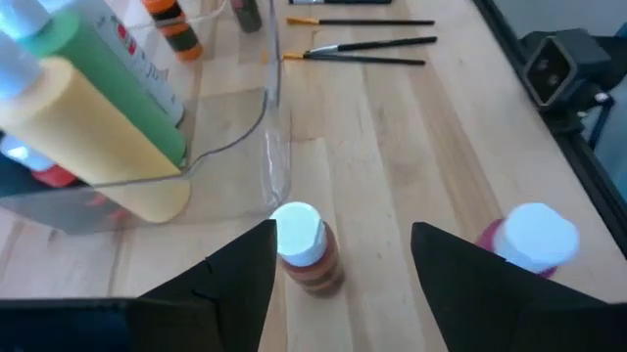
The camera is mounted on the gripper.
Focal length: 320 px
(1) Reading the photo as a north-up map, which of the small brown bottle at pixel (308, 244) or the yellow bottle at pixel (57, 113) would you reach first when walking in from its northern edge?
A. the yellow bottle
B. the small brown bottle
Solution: A. the yellow bottle
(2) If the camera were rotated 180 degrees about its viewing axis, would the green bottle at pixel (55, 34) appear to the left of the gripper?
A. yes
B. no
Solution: B. no
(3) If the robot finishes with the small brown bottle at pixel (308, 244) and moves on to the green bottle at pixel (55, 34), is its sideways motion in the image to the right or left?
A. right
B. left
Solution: B. left
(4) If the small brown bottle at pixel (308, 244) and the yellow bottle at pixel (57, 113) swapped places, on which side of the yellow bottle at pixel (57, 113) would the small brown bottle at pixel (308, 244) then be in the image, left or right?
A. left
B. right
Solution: A. left
